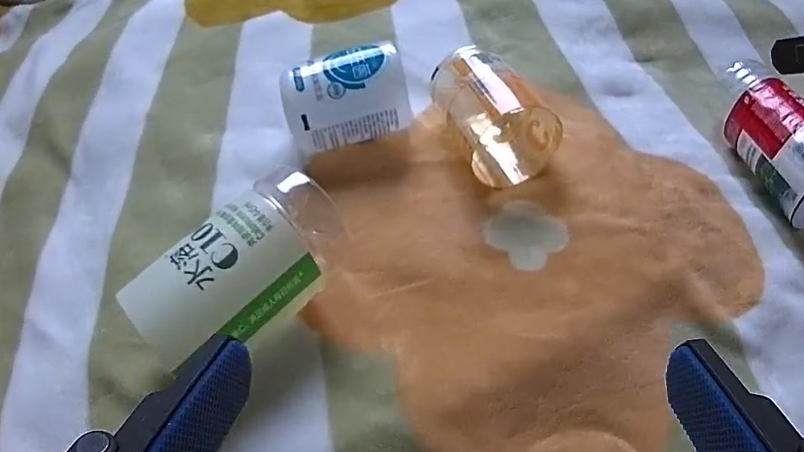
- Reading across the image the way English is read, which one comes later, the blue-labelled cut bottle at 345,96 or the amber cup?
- the amber cup
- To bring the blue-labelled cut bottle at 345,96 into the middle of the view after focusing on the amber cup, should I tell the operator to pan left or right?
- left
